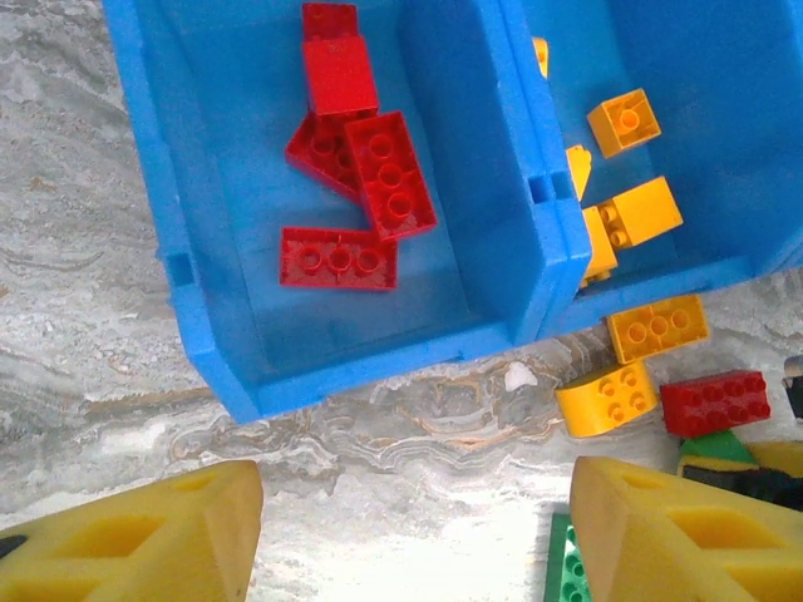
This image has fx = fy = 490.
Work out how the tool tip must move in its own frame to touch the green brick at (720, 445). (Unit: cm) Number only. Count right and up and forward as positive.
[19.6, -14.4, 17.3]
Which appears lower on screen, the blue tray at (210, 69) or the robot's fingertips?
the robot's fingertips
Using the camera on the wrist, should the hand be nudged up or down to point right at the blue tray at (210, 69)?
up
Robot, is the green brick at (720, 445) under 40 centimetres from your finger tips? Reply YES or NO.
YES
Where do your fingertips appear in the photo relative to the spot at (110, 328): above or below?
below
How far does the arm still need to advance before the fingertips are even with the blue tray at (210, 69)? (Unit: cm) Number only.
24.9
